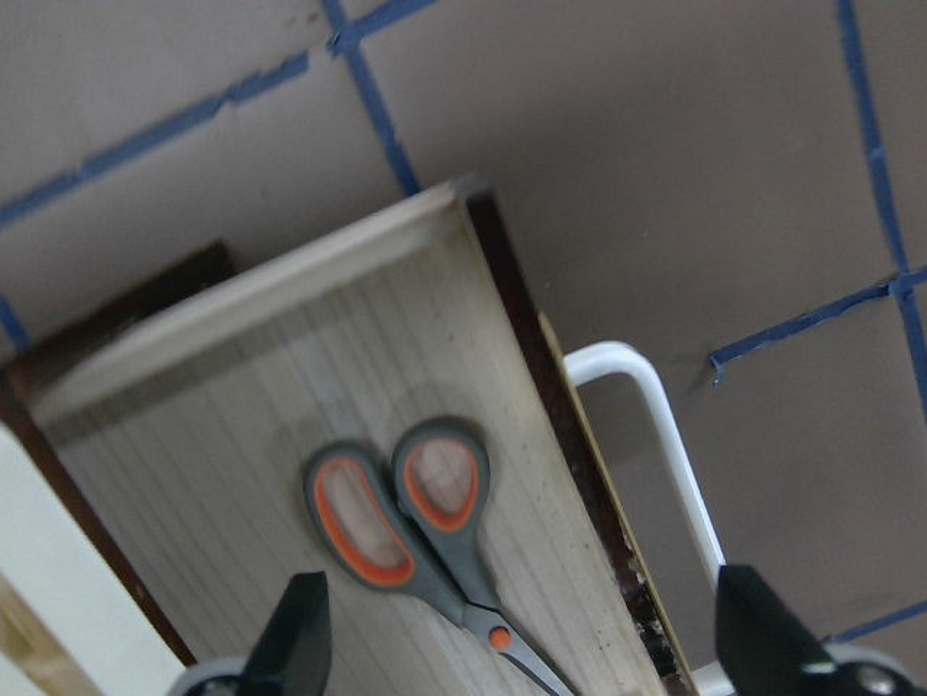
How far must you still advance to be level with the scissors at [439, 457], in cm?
12.2 centimeters
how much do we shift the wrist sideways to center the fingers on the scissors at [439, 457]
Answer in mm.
left 24 millimeters
